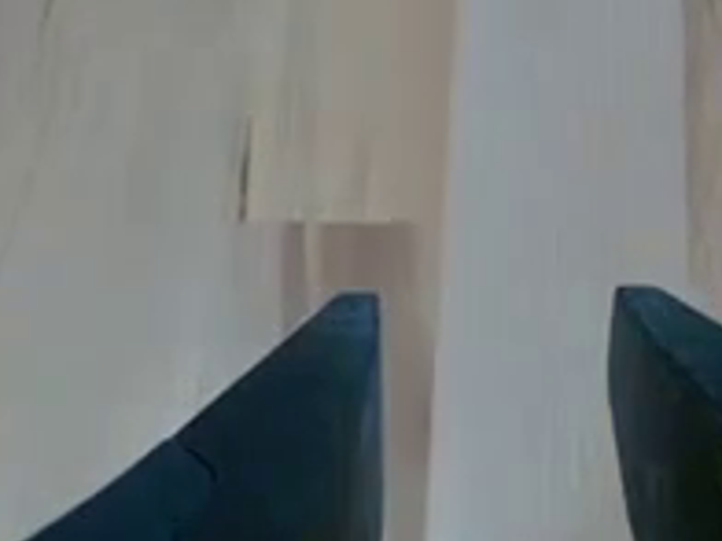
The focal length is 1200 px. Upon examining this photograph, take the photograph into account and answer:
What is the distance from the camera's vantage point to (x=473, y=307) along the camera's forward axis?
0.706 feet

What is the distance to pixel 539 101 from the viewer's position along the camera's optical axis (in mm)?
222

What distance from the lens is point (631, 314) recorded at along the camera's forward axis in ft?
0.333

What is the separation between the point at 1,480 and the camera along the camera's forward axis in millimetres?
226

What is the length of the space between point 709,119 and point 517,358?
56 mm

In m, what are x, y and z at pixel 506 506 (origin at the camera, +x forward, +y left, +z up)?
(0.206, -0.025, -0.039)

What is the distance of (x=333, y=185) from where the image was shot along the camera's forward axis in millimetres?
226

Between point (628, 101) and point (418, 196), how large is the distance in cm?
4.3

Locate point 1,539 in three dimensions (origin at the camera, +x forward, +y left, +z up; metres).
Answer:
(0.223, 0.064, -0.048)

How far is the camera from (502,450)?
208 millimetres

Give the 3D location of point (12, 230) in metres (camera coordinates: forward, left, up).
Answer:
(0.238, 0.069, 0.008)

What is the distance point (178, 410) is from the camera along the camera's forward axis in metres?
0.222

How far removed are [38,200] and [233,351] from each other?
0.172 feet

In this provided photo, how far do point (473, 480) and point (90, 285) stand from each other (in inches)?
3.22

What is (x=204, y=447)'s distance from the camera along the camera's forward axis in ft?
0.248

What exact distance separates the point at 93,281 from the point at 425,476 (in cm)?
7.4

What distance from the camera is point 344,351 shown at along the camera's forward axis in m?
0.092
